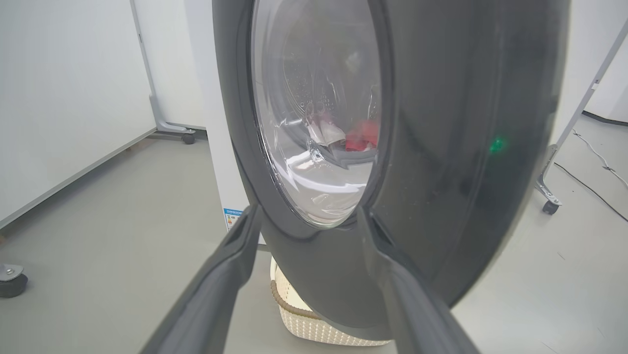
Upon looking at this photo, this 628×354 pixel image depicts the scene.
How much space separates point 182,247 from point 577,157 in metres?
2.17

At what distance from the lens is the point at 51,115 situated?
0.67 meters

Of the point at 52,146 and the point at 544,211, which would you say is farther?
the point at 544,211

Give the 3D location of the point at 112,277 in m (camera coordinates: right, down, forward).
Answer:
(-0.487, 0.205, 0.560)

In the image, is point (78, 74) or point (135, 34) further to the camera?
point (135, 34)

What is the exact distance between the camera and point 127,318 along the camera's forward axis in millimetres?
485

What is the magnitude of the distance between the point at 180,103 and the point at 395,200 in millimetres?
1271

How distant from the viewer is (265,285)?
1.888ft

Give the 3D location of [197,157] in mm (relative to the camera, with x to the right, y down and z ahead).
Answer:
(-531, -159, 1085)

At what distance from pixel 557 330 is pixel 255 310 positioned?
701 millimetres

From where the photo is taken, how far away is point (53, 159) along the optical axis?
27.83 inches

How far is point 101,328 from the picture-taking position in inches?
18.18

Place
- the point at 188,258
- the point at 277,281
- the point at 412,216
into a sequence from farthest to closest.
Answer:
1. the point at 188,258
2. the point at 277,281
3. the point at 412,216

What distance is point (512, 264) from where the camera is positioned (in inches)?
26.98

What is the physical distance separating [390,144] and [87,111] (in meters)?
1.10

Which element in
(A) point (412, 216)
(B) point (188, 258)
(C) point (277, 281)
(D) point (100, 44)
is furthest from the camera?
(D) point (100, 44)

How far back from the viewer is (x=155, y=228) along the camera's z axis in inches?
27.84

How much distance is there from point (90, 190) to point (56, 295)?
1.533 ft

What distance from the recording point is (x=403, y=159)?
0.11m

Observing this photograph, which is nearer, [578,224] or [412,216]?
[412,216]

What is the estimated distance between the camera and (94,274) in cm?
56.2

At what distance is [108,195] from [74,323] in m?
0.50

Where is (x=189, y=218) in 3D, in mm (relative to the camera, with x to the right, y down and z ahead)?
(-394, 83, 749)
